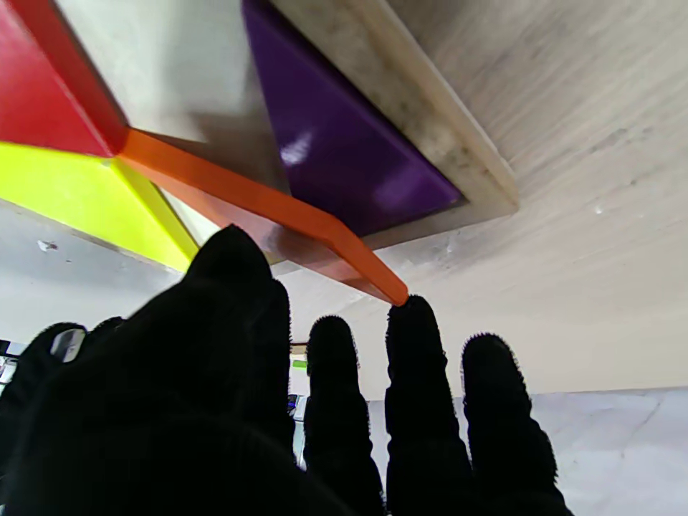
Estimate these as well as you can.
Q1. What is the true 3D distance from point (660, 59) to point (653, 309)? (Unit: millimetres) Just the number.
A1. 148

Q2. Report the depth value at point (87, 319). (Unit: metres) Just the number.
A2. 0.41

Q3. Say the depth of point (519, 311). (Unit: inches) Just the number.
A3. 8

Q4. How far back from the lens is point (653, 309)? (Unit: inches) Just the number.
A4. 7

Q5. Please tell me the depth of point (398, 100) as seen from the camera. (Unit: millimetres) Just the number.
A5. 82

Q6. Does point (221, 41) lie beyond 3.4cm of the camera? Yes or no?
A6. yes

